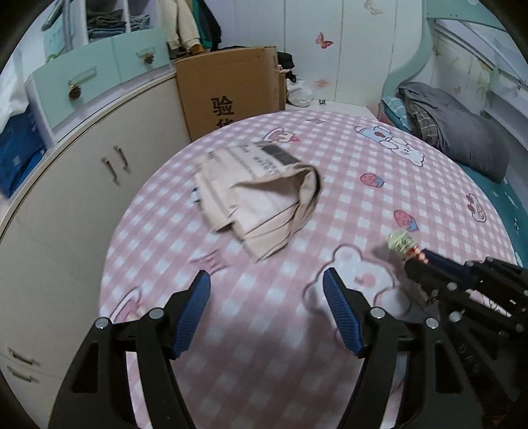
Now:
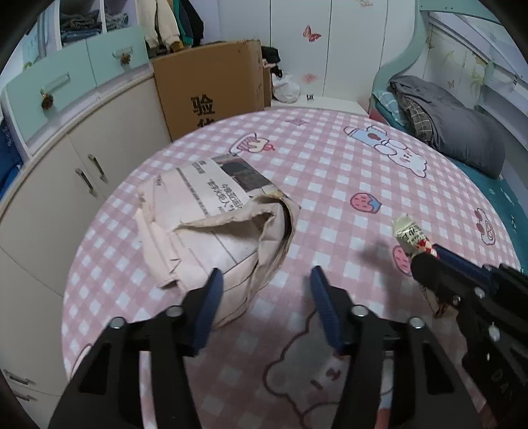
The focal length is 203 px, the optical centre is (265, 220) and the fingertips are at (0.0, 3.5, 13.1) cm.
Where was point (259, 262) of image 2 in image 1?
[301, 202]
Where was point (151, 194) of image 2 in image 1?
[207, 163]
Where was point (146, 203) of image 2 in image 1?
[204, 169]
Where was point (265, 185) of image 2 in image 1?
[297, 162]
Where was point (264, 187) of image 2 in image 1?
[297, 163]
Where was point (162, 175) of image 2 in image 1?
[214, 151]
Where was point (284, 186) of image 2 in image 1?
[311, 164]
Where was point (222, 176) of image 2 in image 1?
[264, 154]
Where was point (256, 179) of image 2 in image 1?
[289, 158]
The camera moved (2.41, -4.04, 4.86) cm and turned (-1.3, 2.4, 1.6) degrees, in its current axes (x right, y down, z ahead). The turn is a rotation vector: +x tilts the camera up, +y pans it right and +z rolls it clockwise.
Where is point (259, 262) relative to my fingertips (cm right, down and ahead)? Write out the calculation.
Same point in image 1: (301, 202)
Lens distortion: small
Without the rotation = (301, 202) rotated by (1.3, -2.4, -1.6) degrees = (292, 197)
Disparity in y = 197 - 262 = -65 px
Pixels from centre = 197 - 220 = -23 px
Depth = (focal length * move down - pixels from centre * move ahead) / disparity = (203 * (-4.04) - (-23) * 4.86) / (-65) = (-820.12 - (-111.78)) / (-65) = -708.34 / (-65) = 10.9 cm
Right of the camera = (x - centre x) * depth / focal length = (259 - 265) * 10.9 / 203 = -0.3 cm
Down from the camera = (y - centre y) * depth / focal length = (262 - 220) * 10.9 / 203 = 2.3 cm
Offset = (right, down, depth) - fingertips = (-0.3, 2.3, 10.9) - (0.0, 3.5, 13.1) = (-0.3, -1.2, -2.2) cm
Would closing now pinch that exact spot? maybe
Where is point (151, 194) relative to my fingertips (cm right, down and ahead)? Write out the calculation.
Same point in image 1: (207, 163)
Lens distortion: too large to triangulate
Estimated depth: about 15.0 cm
Right of the camera: about -9.6 cm
Down from the camera: about -2.2 cm
Offset = (right, down, depth) - fingertips = (-9.6, -2.2, 15.0) - (0.0, 3.5, 13.1) = (-9.6, -5.7, 1.9) cm
Would closing now pinch that exact spot? no
